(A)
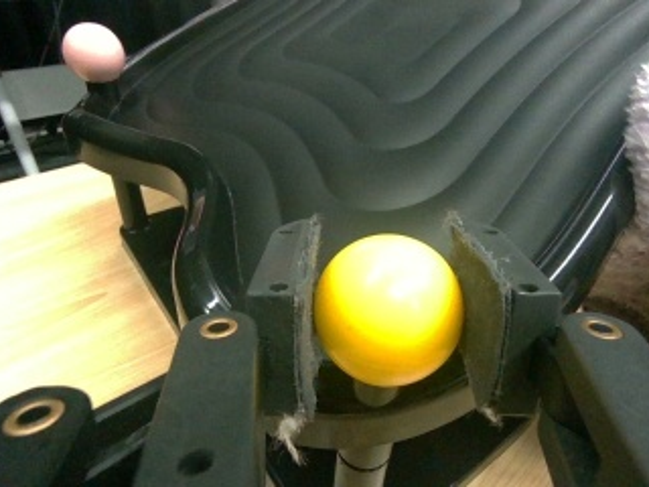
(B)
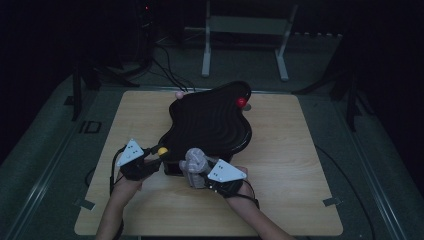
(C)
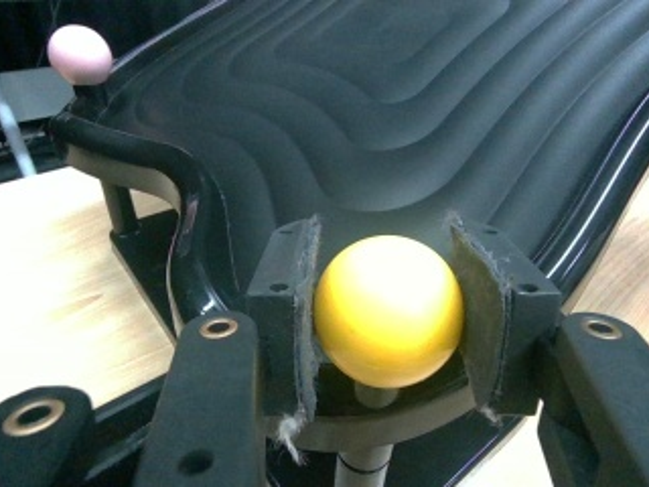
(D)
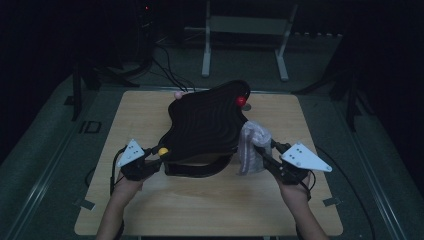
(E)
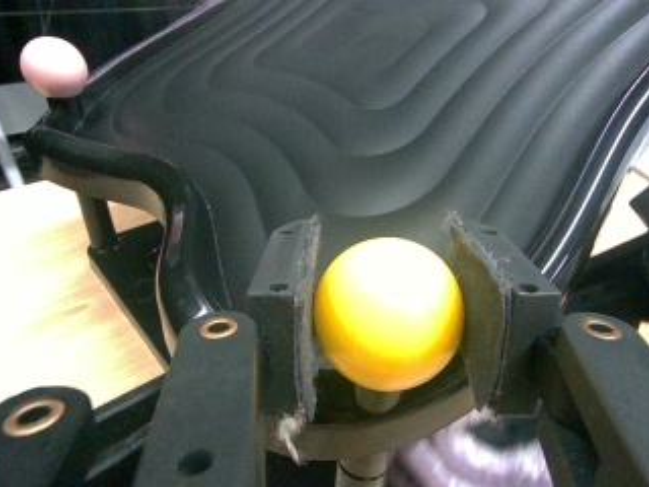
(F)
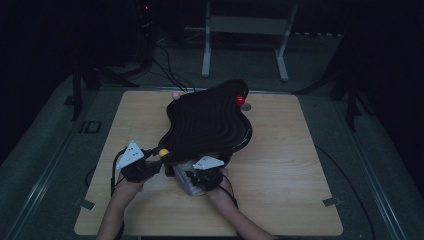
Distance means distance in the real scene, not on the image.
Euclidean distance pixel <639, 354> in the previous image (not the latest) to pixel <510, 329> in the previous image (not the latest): 18mm
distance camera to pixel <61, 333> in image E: 261mm
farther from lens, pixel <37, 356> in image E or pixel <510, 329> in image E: Pixel <37, 356> in image E
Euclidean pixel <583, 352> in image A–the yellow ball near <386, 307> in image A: 32mm
